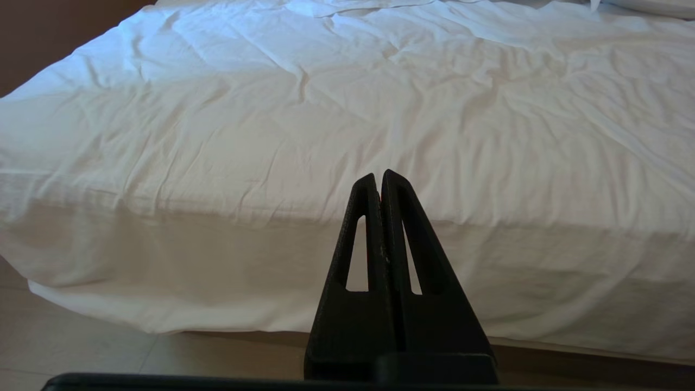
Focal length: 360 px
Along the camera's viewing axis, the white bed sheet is 0.452 meters out.
